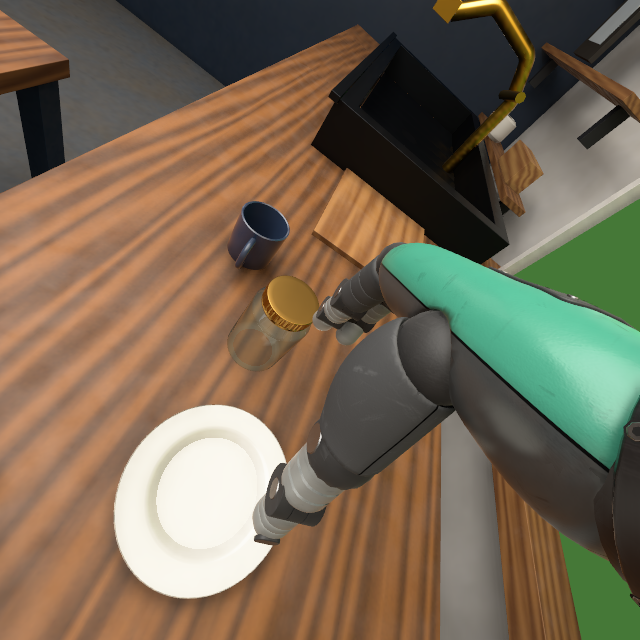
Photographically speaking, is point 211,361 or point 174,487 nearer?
point 174,487

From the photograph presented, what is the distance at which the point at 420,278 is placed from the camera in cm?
11.3

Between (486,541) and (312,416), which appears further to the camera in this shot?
(486,541)

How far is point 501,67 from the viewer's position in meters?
2.29

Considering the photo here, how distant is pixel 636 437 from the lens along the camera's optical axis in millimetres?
51

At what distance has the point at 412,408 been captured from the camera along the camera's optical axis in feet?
0.31

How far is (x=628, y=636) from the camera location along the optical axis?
68.8cm

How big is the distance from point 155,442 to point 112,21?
354.0 cm

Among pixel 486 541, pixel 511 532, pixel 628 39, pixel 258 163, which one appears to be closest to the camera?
pixel 258 163

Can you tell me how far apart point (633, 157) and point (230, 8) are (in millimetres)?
2918

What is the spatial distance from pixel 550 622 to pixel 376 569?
24.78 inches

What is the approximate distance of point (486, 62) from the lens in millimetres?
2293

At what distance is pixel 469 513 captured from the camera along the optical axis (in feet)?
3.98

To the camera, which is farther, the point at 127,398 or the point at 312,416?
the point at 312,416

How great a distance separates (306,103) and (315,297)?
98.8 centimetres

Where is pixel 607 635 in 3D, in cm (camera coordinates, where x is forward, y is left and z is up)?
(71.4, -65.6, -72.0)

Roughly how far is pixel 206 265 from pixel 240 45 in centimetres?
304.4

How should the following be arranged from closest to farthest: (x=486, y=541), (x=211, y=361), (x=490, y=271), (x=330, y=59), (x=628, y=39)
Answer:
1. (x=490, y=271)
2. (x=211, y=361)
3. (x=486, y=541)
4. (x=330, y=59)
5. (x=628, y=39)

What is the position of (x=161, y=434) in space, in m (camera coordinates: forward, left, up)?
(0.374, 0.189, -0.137)

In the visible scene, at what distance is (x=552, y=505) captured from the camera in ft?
0.21

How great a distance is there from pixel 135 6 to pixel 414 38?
231.5 cm

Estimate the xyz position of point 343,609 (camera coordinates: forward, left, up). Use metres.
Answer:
(0.399, -0.030, -0.369)

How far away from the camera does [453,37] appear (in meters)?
2.25
